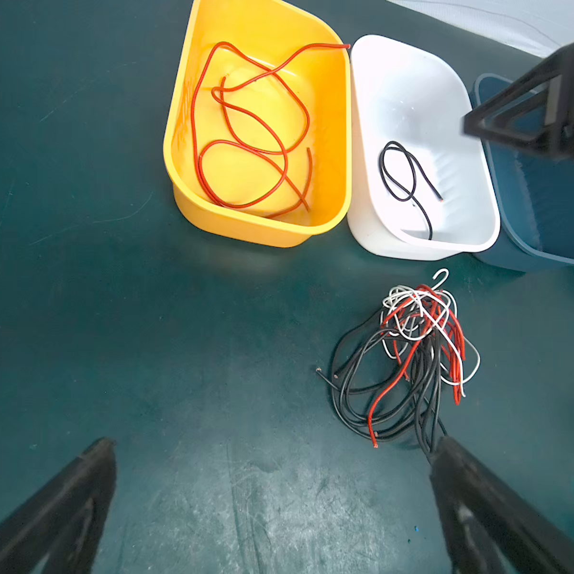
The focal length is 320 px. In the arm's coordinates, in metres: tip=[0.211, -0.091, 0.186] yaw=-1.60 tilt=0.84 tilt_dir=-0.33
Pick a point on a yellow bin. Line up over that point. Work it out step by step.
Yellow bin: at (345, 149)
Where the gripper would land: (198, 418)
Gap right in the image ≈ 0.118 m
Gap up in the image ≈ 0.224 m
Image right, in the arm's axes = (cos(yaw), sin(yaw)) = (cos(-1.60), sin(-1.60)) = (-0.029, -1.000)
Image up, in the arm's axes = (-sin(yaw), cos(yaw)) = (1.000, -0.029)
Move = gap right · image right + gap up · image up = 0.118 · (-0.029, -1.000) + 0.224 · (1.000, -0.029) = (0.221, -0.124) m
Goal = tip + move = (0.211, -0.091) + (0.221, -0.124) = (0.432, -0.215) m
Length of the move = √(0.221² + (-0.124)²) = 0.253 m
Already lined up (within 0.02 m)? 0.253 ≥ 0.02, so no
